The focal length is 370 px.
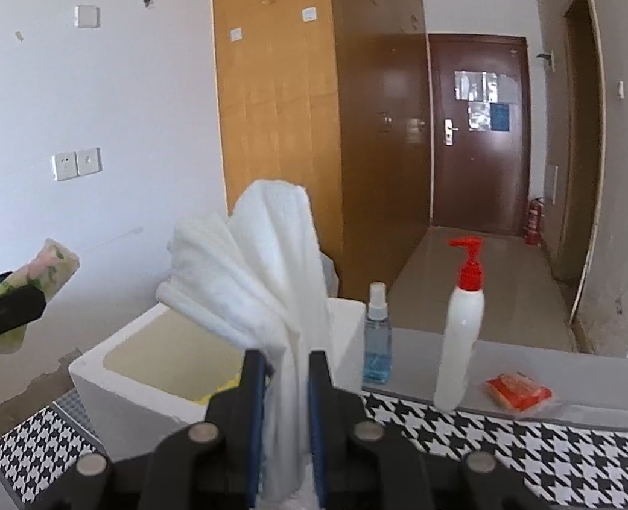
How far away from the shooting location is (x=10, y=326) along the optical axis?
13.5cm

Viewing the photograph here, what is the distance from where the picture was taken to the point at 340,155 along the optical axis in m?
1.424

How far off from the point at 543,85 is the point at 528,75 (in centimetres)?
17.7

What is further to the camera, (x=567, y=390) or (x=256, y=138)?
(x=256, y=138)

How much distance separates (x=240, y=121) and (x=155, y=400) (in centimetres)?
154.6

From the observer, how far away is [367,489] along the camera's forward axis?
0.067 metres

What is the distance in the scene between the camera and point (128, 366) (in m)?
0.253

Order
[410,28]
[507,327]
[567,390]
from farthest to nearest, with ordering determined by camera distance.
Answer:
[410,28]
[507,327]
[567,390]

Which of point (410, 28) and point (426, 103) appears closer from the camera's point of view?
point (410, 28)

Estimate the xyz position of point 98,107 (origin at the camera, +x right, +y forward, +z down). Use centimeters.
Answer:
(-71.9, 102.9, -51.3)

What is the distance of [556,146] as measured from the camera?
2.550 metres

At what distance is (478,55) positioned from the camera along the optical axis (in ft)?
9.932

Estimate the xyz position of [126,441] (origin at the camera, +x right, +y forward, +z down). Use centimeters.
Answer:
(-13.2, 21.5, 13.4)

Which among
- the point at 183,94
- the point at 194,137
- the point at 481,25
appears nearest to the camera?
the point at 183,94

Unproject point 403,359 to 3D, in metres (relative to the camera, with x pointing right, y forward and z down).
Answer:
(0.125, 0.489, 0.144)

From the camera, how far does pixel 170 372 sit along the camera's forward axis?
306 mm

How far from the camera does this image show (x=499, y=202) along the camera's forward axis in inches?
134.66

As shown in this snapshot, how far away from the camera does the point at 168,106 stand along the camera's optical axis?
4.300 ft

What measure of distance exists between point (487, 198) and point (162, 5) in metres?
3.342

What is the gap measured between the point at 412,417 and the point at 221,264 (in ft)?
1.114

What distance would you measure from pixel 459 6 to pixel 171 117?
3.261 metres

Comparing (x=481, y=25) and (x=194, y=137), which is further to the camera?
(x=481, y=25)

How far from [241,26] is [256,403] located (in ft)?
5.549
